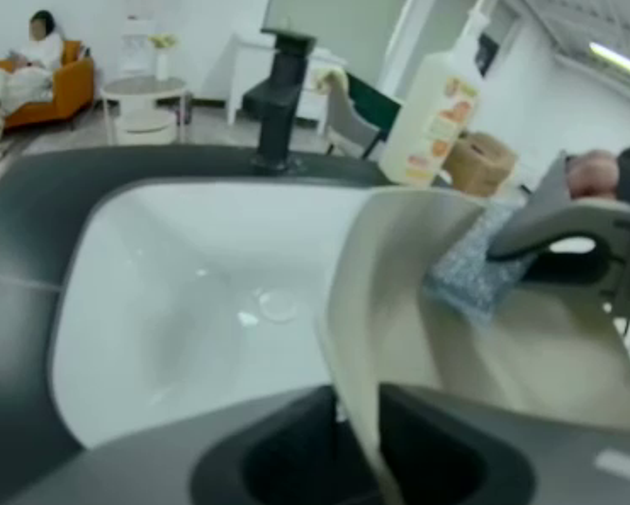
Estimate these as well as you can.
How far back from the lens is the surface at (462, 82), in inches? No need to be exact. 12 inches
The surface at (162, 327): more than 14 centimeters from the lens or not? Yes
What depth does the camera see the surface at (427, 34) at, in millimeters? 2337 millimeters
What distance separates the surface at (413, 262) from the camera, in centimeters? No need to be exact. 22 centimeters
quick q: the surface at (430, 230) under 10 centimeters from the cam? No
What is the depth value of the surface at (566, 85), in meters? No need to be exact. 2.51 meters
